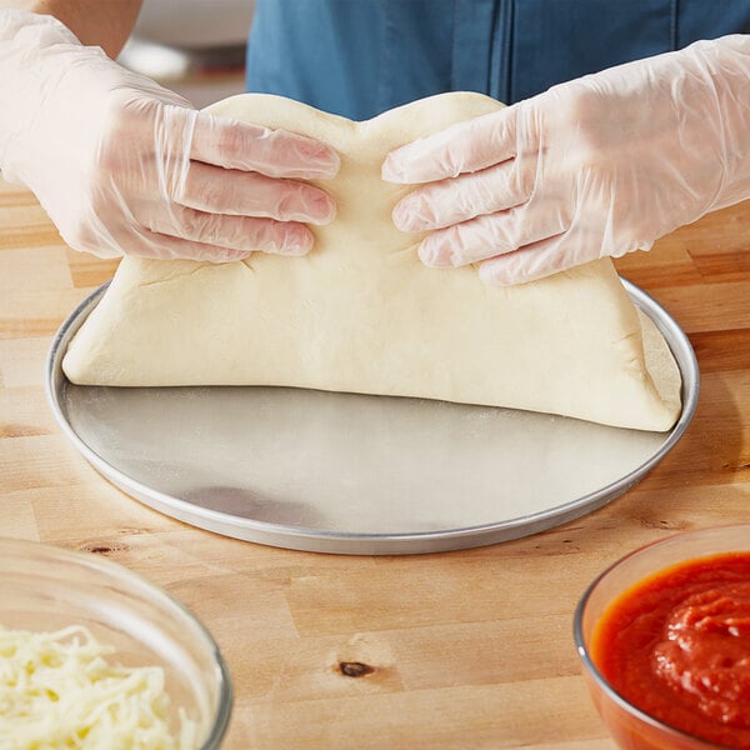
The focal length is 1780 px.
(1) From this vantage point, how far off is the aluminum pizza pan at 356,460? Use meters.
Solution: approximately 0.915 meters
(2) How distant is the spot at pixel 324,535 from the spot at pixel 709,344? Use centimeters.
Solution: approximately 28.8 centimeters
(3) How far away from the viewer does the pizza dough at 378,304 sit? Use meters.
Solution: approximately 0.949 meters
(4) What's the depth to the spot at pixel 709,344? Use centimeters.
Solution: approximately 101.0 centimeters
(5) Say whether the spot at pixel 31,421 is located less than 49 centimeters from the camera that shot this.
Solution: no
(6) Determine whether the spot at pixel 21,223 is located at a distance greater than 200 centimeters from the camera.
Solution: no
